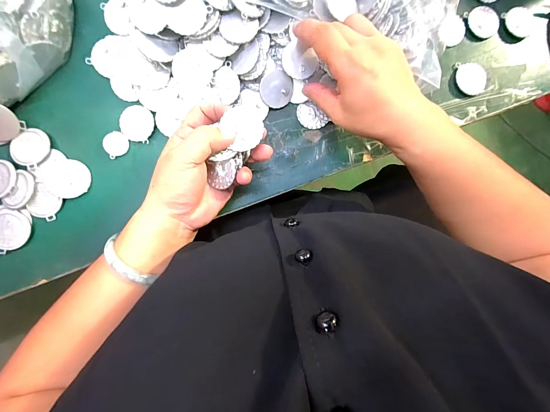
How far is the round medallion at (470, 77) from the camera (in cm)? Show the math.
Opposite edges: (470, 62), (470, 96)
Real span ≈ 4.0 cm
Span in pixels = 96 - 62 = 34 px
Focal length ≈ 270 px
Depth = focal length × real span / span in pixels = 270 × 4.0 / 34 = 31.8 cm
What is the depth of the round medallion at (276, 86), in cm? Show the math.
Opposite edges: (277, 67), (277, 109)
Real span ≈ 4.5 cm
Span in pixels = 109 - 67 = 42 px
Depth = focal length × real span / span in pixels = 270 × 4.5 / 42 = 28.9 cm
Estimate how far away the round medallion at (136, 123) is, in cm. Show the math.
Opposite edges: (136, 104), (136, 142)
Real span ≈ 4.0 cm
Span in pixels = 142 - 104 = 38 px
Depth = focal length × real span / span in pixels = 270 × 4.0 / 38 = 28.4 cm
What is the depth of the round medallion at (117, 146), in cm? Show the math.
Opposite edges: (108, 133), (123, 155)
Real span ≈ 2.9 cm
Span in pixels = √((123 - 108)² + (155 - 133)²) = 27 px
Depth = focal length × real span / span in pixels = 270 × 2.9 / 27 = 29.0 cm
